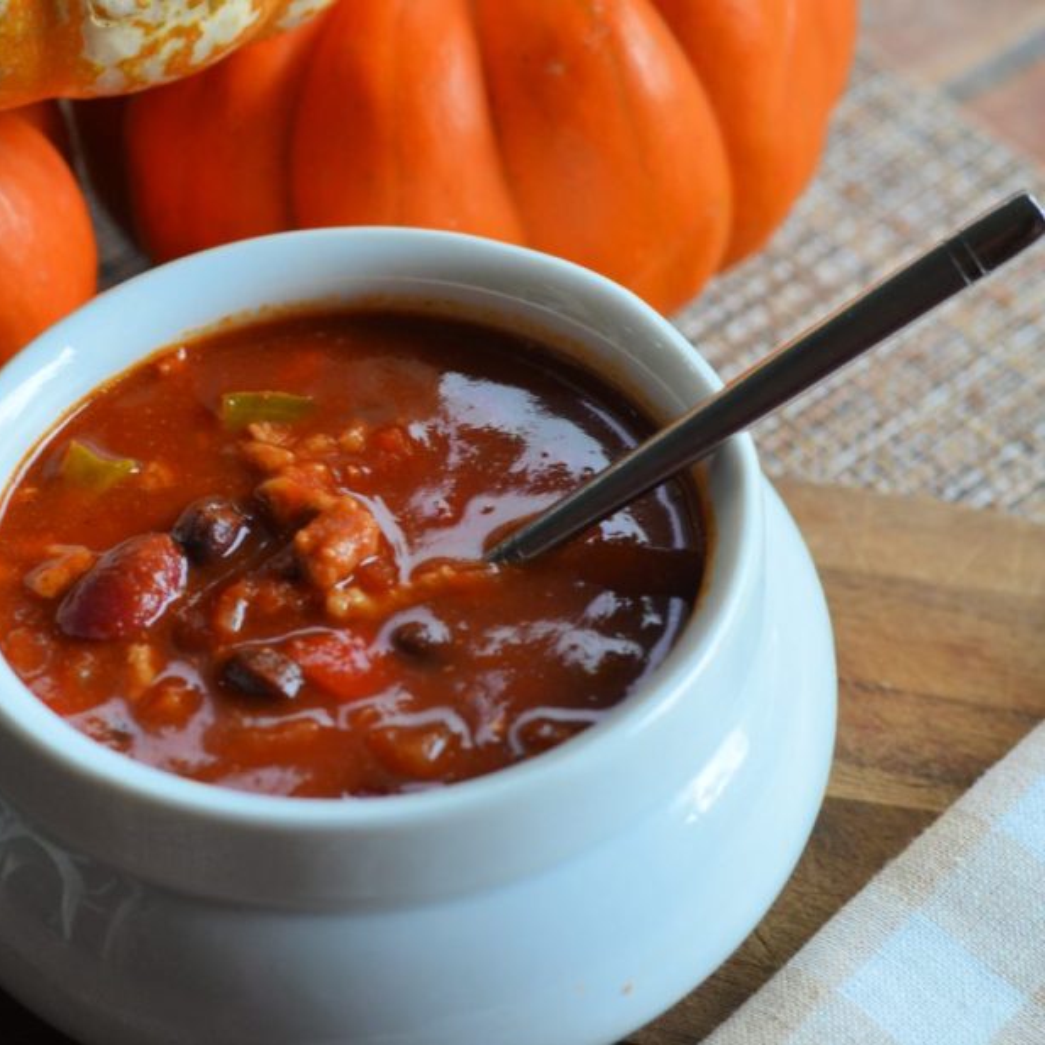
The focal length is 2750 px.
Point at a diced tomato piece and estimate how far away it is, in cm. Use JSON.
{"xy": [337, 663], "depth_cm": 33.6}
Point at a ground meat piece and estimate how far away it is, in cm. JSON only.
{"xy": [337, 542], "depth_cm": 34.6}
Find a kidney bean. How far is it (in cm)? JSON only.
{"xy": [124, 590], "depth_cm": 34.4}
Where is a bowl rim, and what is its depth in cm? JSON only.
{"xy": [288, 810], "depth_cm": 31.0}
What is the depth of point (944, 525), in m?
0.419
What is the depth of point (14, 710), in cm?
32.4
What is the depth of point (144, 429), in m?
0.377
